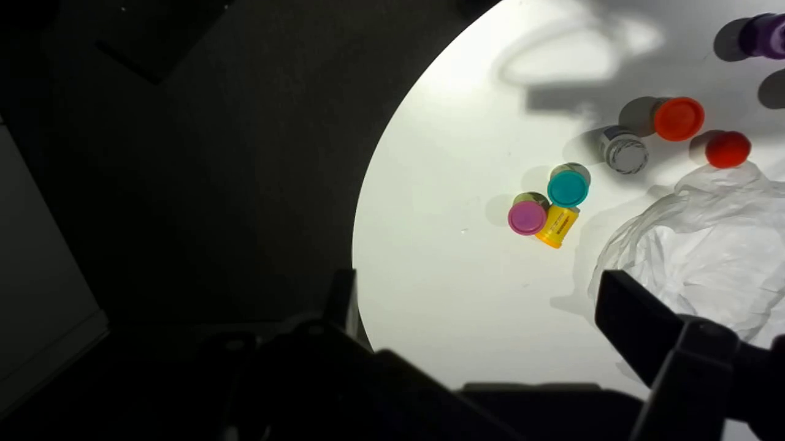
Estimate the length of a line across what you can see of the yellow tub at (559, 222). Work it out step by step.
Physical span ~ 5.8 cm
Edge pixels: (546, 244), (566, 207)
Apparent span = sqrt((566 - 546)**2 + (244 - 207)**2) = 42 px
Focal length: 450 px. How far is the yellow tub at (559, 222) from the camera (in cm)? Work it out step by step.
Distance = focal length * physical span / apparent span = 450 * 5.8 / 42 = 62.1 cm
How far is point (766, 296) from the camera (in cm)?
63.1
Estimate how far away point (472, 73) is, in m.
0.62
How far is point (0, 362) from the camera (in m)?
1.86
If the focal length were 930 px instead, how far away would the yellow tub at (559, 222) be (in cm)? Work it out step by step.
Distance = focal length * physical span / apparent span = 930 * 5.8 / 42 = 128.4 cm
